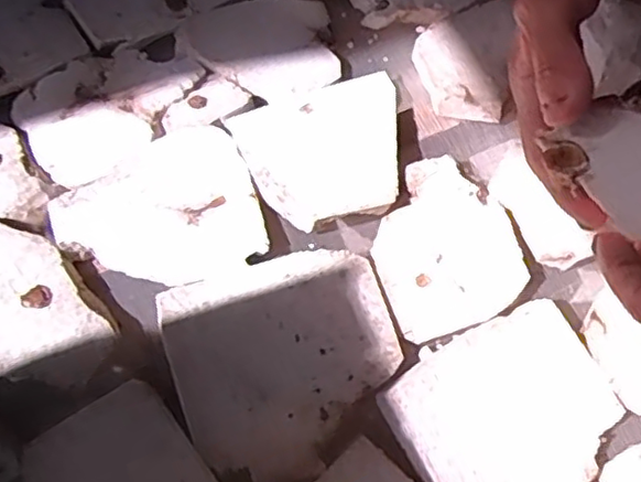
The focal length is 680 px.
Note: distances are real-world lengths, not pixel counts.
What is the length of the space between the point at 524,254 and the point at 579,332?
51mm

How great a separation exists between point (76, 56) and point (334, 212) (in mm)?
195

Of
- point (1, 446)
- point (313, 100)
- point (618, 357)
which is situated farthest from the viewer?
point (313, 100)

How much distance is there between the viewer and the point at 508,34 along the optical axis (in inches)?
17.05

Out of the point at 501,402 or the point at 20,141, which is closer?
the point at 501,402

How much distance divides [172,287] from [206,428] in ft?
0.245

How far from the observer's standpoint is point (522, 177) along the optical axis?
15.57 inches

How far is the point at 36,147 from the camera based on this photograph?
39.8 cm

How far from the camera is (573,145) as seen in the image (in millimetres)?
302

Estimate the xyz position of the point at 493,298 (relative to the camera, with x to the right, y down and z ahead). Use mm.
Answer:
(95, 31, 377)

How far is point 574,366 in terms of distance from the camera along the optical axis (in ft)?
1.200

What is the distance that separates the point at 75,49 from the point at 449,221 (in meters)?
0.255

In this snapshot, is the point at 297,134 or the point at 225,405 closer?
the point at 225,405

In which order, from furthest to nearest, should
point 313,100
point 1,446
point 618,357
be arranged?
point 313,100, point 618,357, point 1,446

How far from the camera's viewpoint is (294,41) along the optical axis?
43.6 cm

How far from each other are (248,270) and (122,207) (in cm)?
7.7

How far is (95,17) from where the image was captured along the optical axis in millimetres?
432

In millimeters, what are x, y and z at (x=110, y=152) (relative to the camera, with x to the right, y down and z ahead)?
(-119, -50, 387)

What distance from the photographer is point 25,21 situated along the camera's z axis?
43.2 cm

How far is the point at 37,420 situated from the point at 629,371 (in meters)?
0.305

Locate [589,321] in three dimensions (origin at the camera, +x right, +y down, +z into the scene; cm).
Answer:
(14.7, 4.4, 37.6)

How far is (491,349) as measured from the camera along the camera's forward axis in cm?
36.1

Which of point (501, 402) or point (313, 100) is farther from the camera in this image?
point (313, 100)
